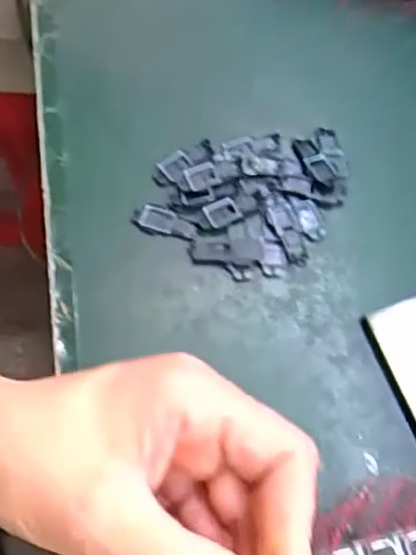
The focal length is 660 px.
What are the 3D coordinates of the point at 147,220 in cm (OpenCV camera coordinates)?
(-3.4, -3.2, 37.1)

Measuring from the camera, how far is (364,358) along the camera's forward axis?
1.132 ft

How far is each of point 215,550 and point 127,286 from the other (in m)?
0.191

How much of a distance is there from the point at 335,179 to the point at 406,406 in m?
0.134

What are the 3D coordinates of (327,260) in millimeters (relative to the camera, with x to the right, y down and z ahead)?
(66, -9, 370)

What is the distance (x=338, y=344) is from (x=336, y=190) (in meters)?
0.092

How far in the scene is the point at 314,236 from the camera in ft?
1.222

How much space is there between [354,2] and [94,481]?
37.8cm

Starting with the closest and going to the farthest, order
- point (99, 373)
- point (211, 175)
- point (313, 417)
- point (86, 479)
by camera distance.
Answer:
point (86, 479)
point (99, 373)
point (313, 417)
point (211, 175)

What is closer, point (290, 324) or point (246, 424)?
point (246, 424)

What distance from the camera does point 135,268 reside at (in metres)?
0.358

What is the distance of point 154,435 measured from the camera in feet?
0.637

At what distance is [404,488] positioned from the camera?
314mm

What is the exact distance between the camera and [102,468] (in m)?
0.190

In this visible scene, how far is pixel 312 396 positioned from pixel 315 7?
0.270 metres

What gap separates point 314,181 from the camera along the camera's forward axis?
1.248ft

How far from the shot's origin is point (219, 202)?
37.3 cm

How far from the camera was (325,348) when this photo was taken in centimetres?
34.6

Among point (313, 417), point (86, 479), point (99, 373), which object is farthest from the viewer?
point (313, 417)

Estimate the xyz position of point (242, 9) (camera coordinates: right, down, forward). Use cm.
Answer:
(2.3, -18.3, 45.7)

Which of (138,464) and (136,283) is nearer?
(138,464)
